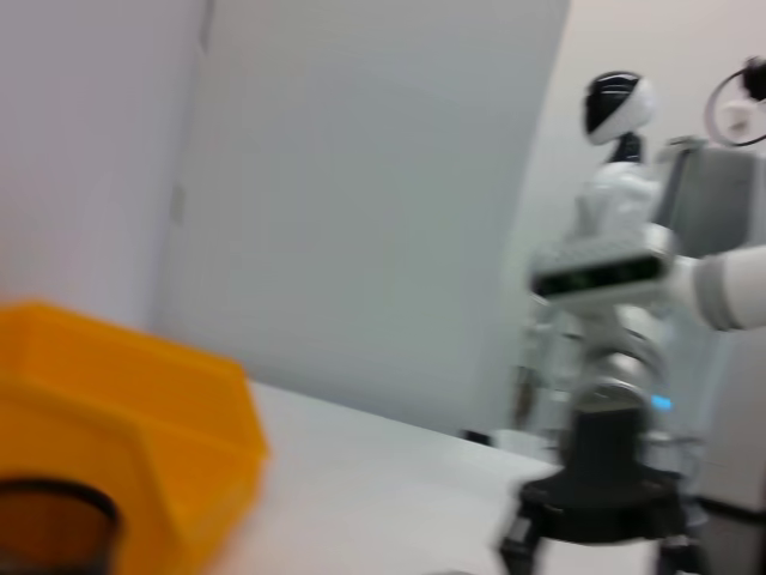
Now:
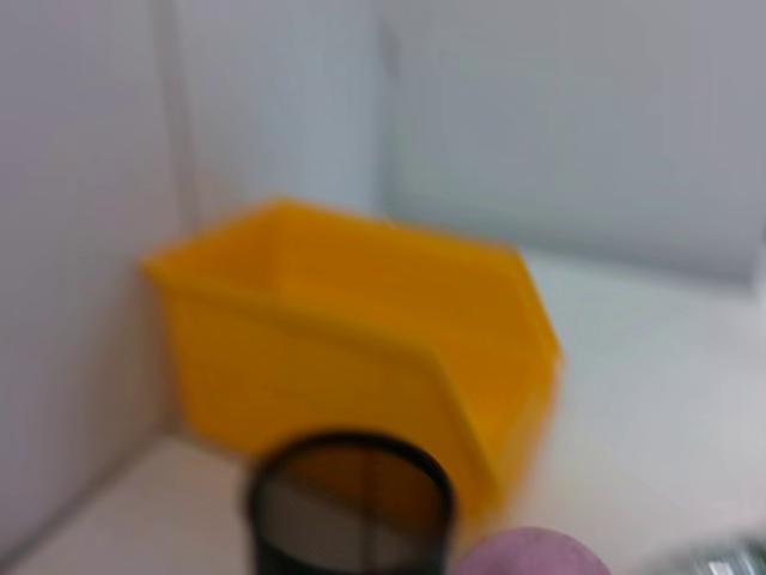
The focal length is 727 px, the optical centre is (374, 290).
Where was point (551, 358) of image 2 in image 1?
[256, 455]
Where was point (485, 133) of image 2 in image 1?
[250, 275]
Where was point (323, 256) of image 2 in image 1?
[65, 352]
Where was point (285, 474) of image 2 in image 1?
out of view
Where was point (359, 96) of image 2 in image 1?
[135, 225]
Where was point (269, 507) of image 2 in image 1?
out of view
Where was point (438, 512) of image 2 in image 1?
[104, 543]
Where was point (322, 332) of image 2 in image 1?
[39, 403]
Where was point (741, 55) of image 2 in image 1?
[451, 241]
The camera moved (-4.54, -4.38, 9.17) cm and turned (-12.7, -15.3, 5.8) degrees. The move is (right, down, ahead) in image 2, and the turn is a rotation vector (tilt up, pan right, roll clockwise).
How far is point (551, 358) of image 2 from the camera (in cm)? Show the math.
In image 1: (256, 455)
Lens distortion: small
Corrected for the turn = (256, 455) rotated by (12.7, 15.3, -5.8) degrees = (461, 291)
Disparity in x = 461 − 551 = -90 px
Pixels from centre = 461 − 374 = 87 px
Depth = (focal length × move right − pixels from centre × move ahead) ÷ disparity = (727 × (-4.54) − 87 × 9.17) ÷ (-90) = (-3300.58 − 797.79) ÷ (-90) = -4098.37 ÷ (-90) = 45.5 cm
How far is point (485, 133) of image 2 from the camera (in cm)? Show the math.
In image 1: (250, 275)
Lens distortion: small
Corrected for the turn = (250, 275) rotated by (12.7, 15.3, -5.8) degrees = (436, 114)
Disparity in x = 436 − 485 = -49 px
Pixels from centre = 436 − 374 = 62 px
Depth = (focal length × move right − pixels from centre × move ahead) ÷ disparity = (727 × (-4.54) − 62 × 9.17) ÷ (-49) = (-3300.58 − 568.54) ÷ (-49) = -3869.12 ÷ (-49) = 79.0 cm
